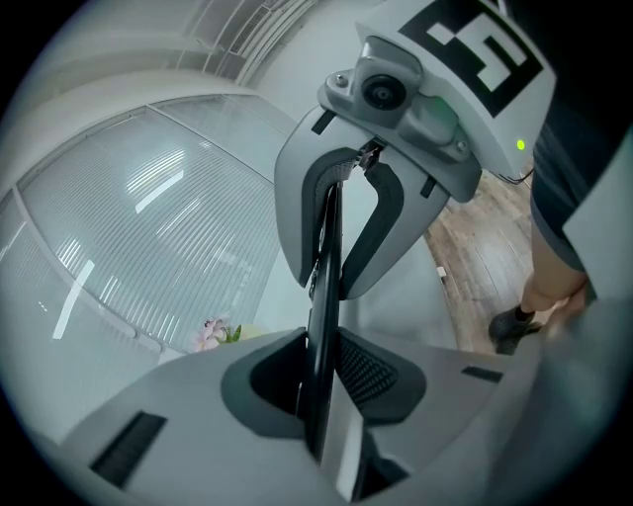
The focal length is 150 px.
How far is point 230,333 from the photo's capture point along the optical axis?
29.2 cm

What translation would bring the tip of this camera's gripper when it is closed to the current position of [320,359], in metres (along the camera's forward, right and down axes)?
(-0.045, -0.006, 0.000)

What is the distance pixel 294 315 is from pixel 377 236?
30.3 cm

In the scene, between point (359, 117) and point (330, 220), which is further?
point (330, 220)

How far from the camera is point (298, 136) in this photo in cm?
9.2

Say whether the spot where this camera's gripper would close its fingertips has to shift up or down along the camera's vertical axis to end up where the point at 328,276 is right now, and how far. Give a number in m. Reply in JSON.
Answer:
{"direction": "up", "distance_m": 0.038}

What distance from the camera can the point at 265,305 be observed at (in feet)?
1.670

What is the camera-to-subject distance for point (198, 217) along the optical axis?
545 mm

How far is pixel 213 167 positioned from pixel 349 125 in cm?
94.1

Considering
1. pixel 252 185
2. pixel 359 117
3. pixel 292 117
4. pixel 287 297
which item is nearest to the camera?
pixel 359 117

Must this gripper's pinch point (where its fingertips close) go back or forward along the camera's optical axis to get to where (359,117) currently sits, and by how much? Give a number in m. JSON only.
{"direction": "back", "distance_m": 0.035}

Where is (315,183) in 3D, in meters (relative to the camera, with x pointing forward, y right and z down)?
(0.104, -0.002, -0.051)

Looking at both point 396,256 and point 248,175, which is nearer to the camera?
point 396,256

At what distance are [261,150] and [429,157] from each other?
132.6cm

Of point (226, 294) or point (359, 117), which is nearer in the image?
point (359, 117)

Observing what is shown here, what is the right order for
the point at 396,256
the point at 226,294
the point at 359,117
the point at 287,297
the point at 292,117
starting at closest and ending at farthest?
1. the point at 359,117
2. the point at 396,256
3. the point at 287,297
4. the point at 226,294
5. the point at 292,117

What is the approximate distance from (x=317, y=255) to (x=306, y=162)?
0.238ft

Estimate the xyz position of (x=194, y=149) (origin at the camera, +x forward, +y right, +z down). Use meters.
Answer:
(0.621, -0.721, -0.607)

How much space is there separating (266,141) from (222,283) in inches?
50.36

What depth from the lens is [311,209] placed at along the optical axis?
110 millimetres

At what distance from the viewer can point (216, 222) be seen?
59.5 centimetres

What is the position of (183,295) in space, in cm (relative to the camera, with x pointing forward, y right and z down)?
(41.6, -47.6, 15.1)

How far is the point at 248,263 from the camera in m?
0.632

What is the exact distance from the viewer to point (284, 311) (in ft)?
1.280

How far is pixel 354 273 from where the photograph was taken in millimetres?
118

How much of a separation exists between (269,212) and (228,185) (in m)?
0.277

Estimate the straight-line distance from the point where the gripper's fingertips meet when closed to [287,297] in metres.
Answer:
0.334
